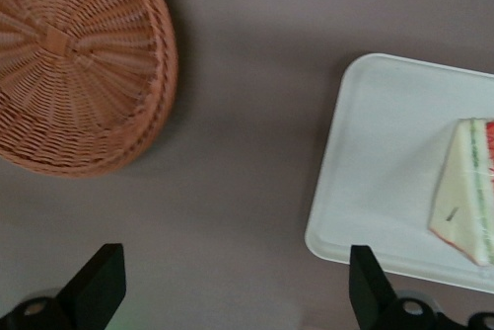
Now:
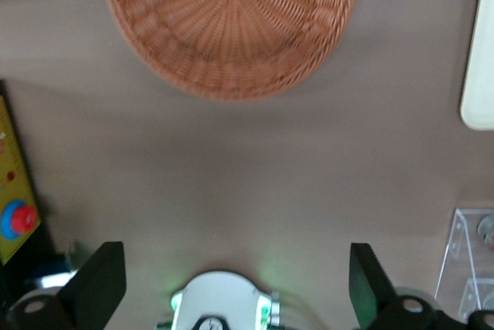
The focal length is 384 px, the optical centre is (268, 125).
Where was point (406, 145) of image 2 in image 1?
[248, 255]
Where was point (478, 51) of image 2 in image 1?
[330, 177]
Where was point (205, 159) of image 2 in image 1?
[32, 218]
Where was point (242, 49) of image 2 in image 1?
[68, 117]
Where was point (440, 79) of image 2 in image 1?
[287, 195]
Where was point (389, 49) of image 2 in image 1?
[233, 152]
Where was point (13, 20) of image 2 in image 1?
out of view
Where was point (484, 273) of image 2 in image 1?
out of view
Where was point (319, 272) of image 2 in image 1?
out of view
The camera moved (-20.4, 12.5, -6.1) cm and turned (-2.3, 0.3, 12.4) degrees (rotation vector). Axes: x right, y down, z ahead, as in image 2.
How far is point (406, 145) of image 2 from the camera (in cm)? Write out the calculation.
Same point in image 1: (248, 255)
Lens distortion: small
Without the rotation = (248, 255) rotated by (2.3, -0.3, -12.4) degrees = (273, 240)
Shift in x = 273 - 406 = -133 px
Pixels from centre = 273 - 268 = 5 px
Depth = (focal length · move right - pixels from centre · move ahead) / shift = (384 · (-20.4) - 5 · (-6.1)) / (-133) = (-7833.6 - (-30.5)) / (-133) = -7803.1 / (-133) = 58.7 cm
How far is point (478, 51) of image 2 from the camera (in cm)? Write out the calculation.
Same point in image 1: (330, 177)
Lens distortion: small
Without the rotation = (330, 177) rotated by (2.3, -0.3, -12.4) degrees = (336, 147)
Shift in x = 336 - 478 = -142 px
Pixels from centre = 336 - 268 = 68 px
Depth = (focal length · move right - pixels from centre · move ahead) / shift = (384 · (-20.4) - 68 · (-6.1)) / (-142) = (-7833.6 - (-414.8)) / (-142) = -7418.8 / (-142) = 52.2 cm
